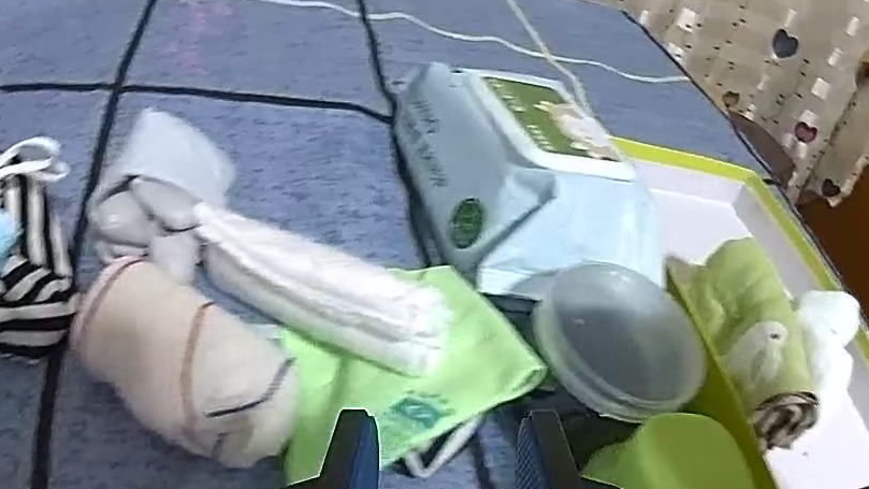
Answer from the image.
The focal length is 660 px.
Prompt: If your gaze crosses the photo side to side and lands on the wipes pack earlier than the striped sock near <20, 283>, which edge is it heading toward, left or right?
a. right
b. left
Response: b

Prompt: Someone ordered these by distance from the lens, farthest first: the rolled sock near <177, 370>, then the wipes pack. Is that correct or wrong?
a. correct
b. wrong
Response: b

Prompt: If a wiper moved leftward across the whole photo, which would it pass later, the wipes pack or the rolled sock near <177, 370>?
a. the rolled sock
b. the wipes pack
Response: a

